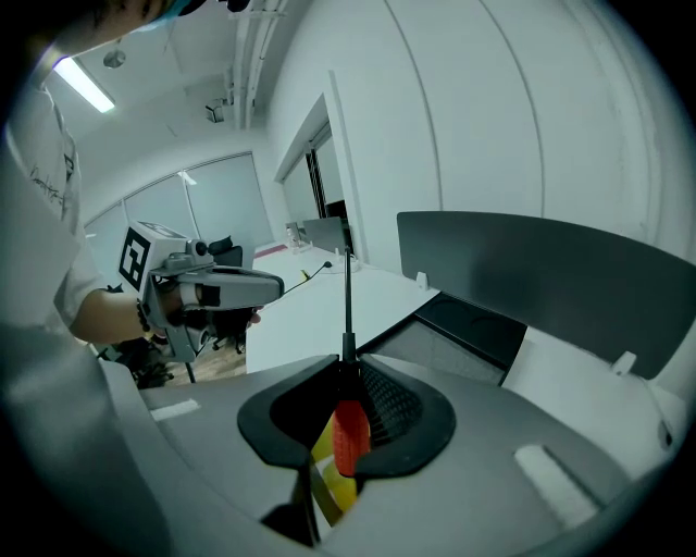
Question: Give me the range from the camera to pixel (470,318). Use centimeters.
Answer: 27 cm

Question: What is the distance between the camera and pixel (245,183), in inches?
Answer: 85 in

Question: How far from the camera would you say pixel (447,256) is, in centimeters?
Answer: 41 cm

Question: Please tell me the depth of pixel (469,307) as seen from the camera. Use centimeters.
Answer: 29 cm

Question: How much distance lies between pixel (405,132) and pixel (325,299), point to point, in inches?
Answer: 27 in

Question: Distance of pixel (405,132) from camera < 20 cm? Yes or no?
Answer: no

